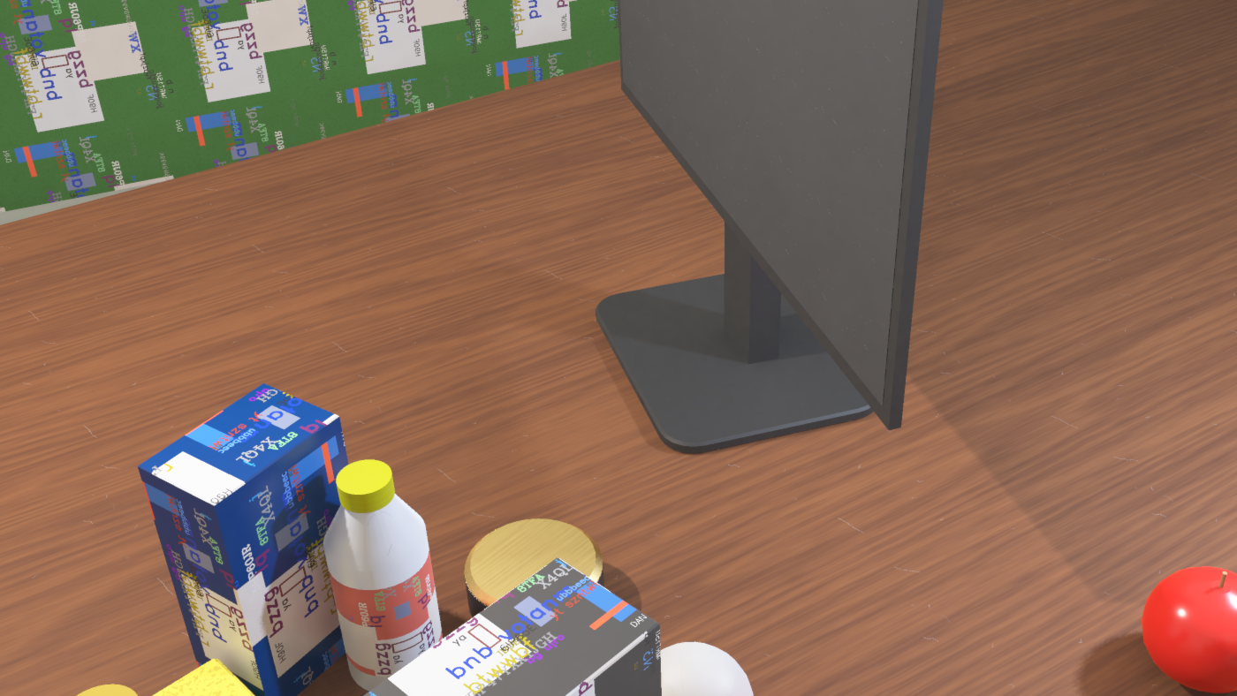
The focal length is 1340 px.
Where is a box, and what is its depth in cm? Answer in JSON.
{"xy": [254, 537], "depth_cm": 71.0}
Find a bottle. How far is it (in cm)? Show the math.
Pixel: (380, 575)
Edge pixels: (331, 582), (430, 562)
Span in pixels = sqrt((430 - 331)^2 + (582 - 562)^2) = 101 px
True span: about 5.5 cm
Distance = focal length * true span / span in pixels = 1340 * 5.5 / 101 = 73.0 cm
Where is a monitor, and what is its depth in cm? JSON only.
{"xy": [792, 201], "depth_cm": 85.1}
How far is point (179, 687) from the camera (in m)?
0.736
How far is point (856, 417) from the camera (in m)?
0.980
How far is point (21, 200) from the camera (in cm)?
282.0
